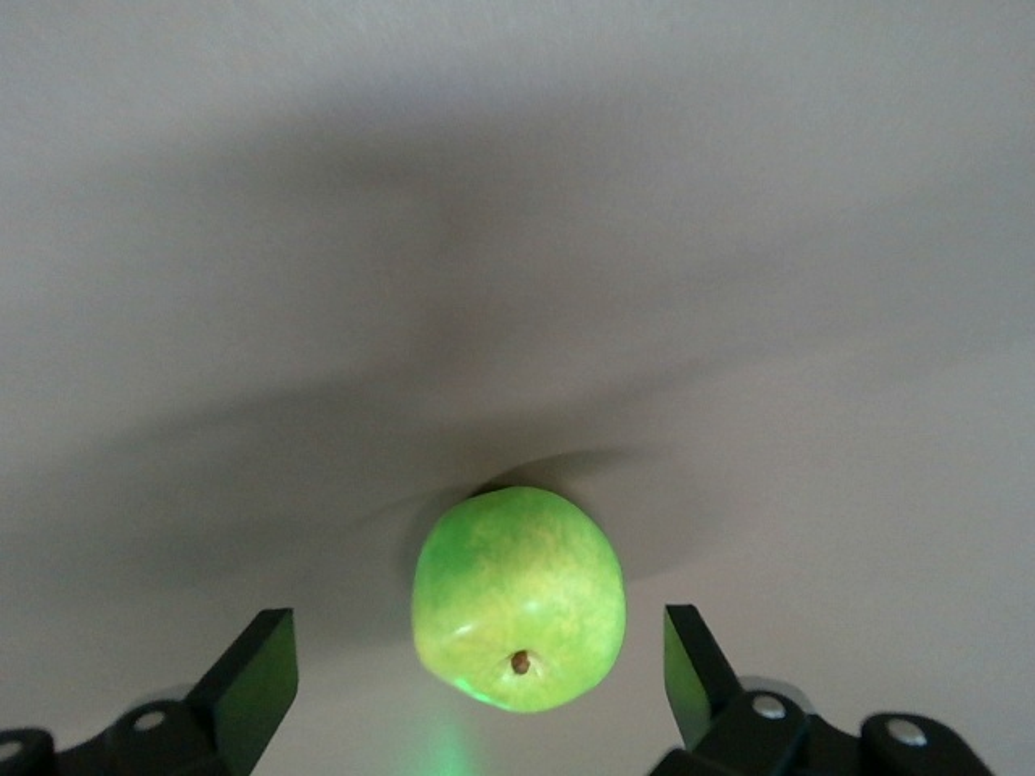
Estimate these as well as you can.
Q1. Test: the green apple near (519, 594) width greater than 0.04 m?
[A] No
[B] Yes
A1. [B]

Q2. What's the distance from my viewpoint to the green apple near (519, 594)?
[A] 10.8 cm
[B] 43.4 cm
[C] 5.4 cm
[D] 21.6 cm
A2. [D]

